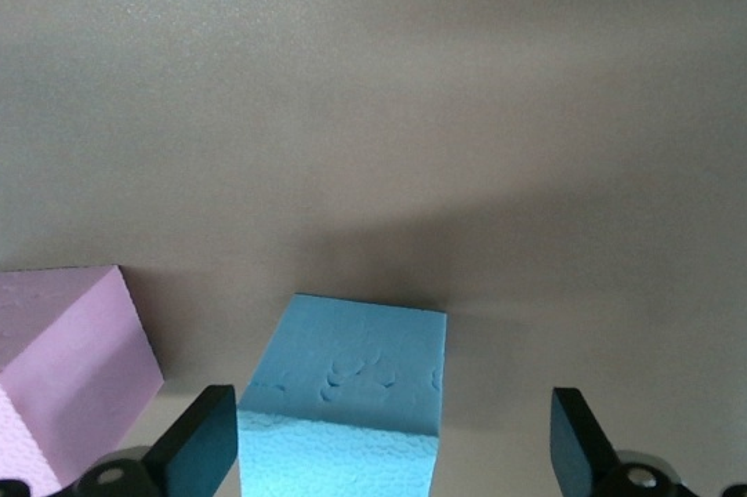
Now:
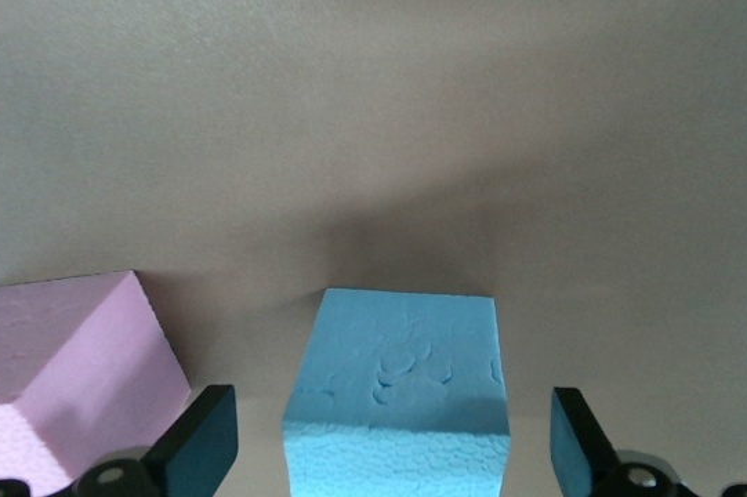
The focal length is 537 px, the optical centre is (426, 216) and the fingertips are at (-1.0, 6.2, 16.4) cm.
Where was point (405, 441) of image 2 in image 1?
[344, 436]
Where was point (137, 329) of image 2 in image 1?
[117, 319]
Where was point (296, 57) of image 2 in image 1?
[275, 84]
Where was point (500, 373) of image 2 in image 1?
[440, 381]
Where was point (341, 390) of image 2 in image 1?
[292, 386]
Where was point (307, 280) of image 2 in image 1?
[276, 285]
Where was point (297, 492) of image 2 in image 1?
[246, 477]
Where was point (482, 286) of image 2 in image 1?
[437, 302]
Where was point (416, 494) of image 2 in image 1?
[353, 487]
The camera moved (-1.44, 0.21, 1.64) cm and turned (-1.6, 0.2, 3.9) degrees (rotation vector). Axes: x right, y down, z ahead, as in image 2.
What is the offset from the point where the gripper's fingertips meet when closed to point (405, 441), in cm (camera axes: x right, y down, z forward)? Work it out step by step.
Match in image 1: (344, 436)
Lens distortion: small
Without the rotation = (344, 436) rotated by (1.6, -0.2, -3.9) degrees = (357, 424)
Parallax in x = 357 − 405 = -48 px
Pixels from centre = 357 − 426 = -69 px
Depth = (focal length × move right − pixels from centre × move ahead) ÷ parallax = (537 × (-1.44) − (-69) × 1.64) ÷ (-48) = (-773.28 − (-113.16)) ÷ (-48) = -660.12 ÷ (-48) = 13.8 cm
Right of the camera = (x − centre x) × depth ÷ focal length = (405 − 426) × 13.8 ÷ 537 = -0.5 cm
Down from the camera = (y − centre y) × depth ÷ focal length = (441 − 216) × 13.8 ÷ 537 = 5.8 cm
Offset = (right, down, depth) − fingertips = (-0.5, 5.8, 13.8) − (-1.0, 6.2, 16.4) = (0.5, -0.4, -2.6) cm
Between the fingers? maybe
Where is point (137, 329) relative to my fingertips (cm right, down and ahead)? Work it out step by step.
Match in image 1: (117, 319)
Lens distortion: small
Without the rotation = (117, 319) rotated by (1.6, -0.2, -3.9) degrees = (123, 324)
Parallax in x = 123 − 137 = -14 px
Pixels from centre = 123 − 426 = -303 px
Depth = (focal length × move right − pixels from centre × move ahead) ÷ parallax = (537 × (-1.44) − (-303) × 1.64) ÷ (-14) = (-773.28 − (-496.92)) ÷ (-14) = -276.36 ÷ (-14) = 19.7 cm
Right of the camera = (x − centre x) × depth ÷ focal length = (137 − 426) × 19.7 ÷ 537 = -10.6 cm
Down from the camera = (y − centre y) × depth ÷ focal length = (329 − 216) × 19.7 ÷ 537 = 4.1 cm
Offset = (right, down, depth) − fingertips = (-10.6, 4.1, 19.7) − (-1.0, 6.2, 16.4) = (-9.6, -2.1, 3.3) cm
Between the fingers? no
